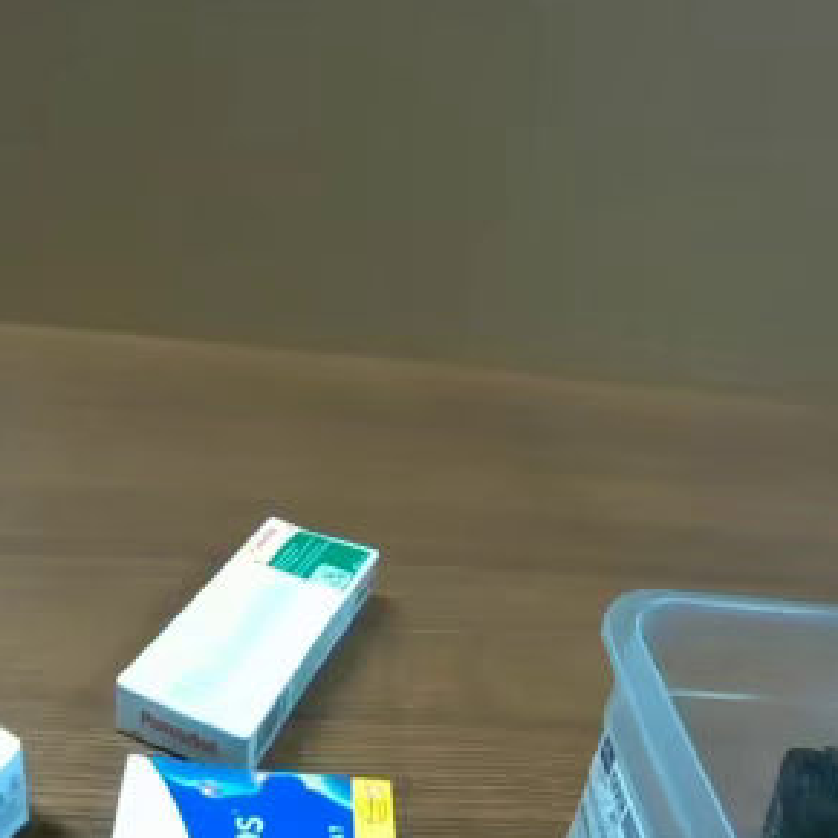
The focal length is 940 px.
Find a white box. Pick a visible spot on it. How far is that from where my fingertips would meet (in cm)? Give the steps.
Where the fingertips would meet: pixel (314, 796), depth ≈ 9.5 cm
White box: pixel (209, 692), depth ≈ 30.5 cm
Ahead = object depth − fingertip depth = 30.5 − 9.5 = 21.0 cm
Right of the fingertips ≈ -3.6 cm
Down from the fingertips ≈ 4.0 cm
Straight-line distance = √(ahead² + right² + down²) = √(21.0² + (-3.6)² + 4.0²) = 21.7 cm
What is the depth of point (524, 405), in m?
0.593
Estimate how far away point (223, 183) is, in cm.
56.2
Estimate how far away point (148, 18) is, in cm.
51.2
